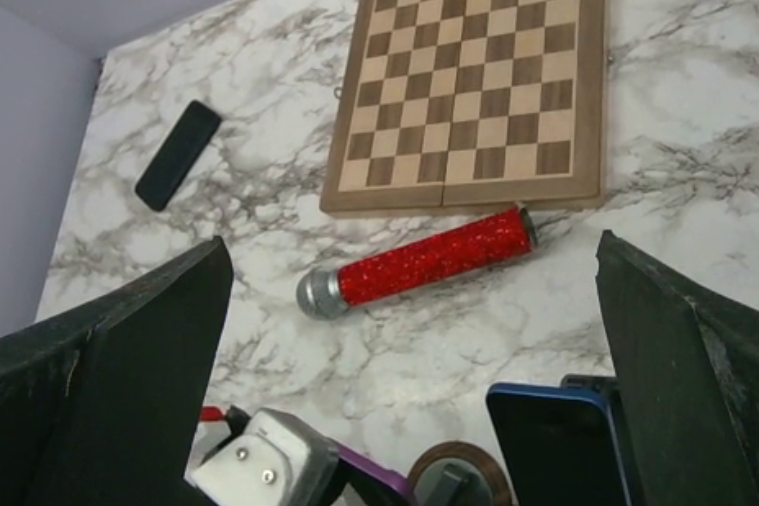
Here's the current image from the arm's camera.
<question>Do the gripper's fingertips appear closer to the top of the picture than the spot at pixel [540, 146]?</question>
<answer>Nope.</answer>
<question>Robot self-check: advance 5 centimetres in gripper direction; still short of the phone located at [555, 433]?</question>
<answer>Nope.</answer>
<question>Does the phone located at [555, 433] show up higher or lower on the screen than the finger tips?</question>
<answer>Lower.</answer>
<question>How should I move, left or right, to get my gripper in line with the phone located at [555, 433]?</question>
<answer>Right.</answer>
